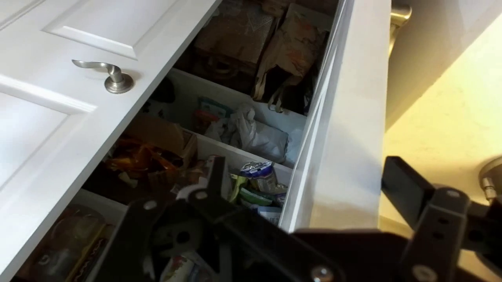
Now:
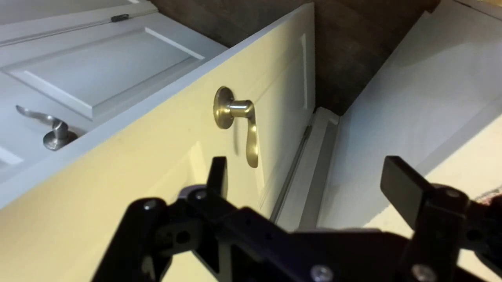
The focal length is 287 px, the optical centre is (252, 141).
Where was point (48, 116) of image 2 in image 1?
[101, 64]
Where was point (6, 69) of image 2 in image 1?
[48, 29]
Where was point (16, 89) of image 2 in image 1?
[63, 45]
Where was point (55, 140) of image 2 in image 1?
[114, 84]
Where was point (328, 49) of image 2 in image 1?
out of view
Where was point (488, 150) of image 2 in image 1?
out of view
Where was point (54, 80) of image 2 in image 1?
[91, 29]
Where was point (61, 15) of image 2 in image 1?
out of view
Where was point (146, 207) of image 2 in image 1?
on the gripper
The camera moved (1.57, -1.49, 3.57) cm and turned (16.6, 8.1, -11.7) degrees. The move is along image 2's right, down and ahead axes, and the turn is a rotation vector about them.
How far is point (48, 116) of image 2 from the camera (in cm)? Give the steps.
In image 1: (101, 64)
Lens distortion: small
Without the rotation = (101, 64) rotated by (-16.6, -8.1, 11.7) degrees = (66, 112)
Shift in x = 66 − 48 = 18 px
Pixels from centre = 66 − 252 = -186 px
Depth = (focal length × move right − pixels from centre × move ahead) / shift = (287 × 1.57 − (-186) × 3.57) / 18 = (450.59 − (-664.02)) / 18 = 1114.61 / 18 = 61.9 cm
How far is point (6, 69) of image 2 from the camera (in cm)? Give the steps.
In image 1: (48, 29)
Lens distortion: small
Without the rotation = (48, 29) rotated by (-16.6, -8.1, 11.7) degrees = (23, 67)
Shift in x = 23 − 6 = 17 px
Pixels from centre = 23 − 252 = -229 px
Depth = (focal length × move right − pixels from centre × move ahead) / shift = (287 × 1.57 − (-229) × 3.57) / 17 = (450.59 − (-817.53)) / 17 = 1268.12 / 17 = 74.6 cm
